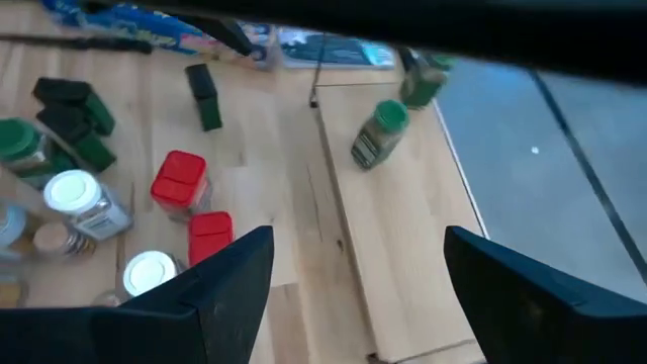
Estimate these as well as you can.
Input: Starting from the middle of the photo, should the arm slide left or right to avoid the lid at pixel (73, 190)?
Output: right
Input: Going to the red-lidded jar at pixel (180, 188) and then back again, does the gripper move leftward first, in the camera's view?
Output: yes
Input: Which side of the lid is the midpoint between the red-lidded jar and the lid, left or right?
Output: right
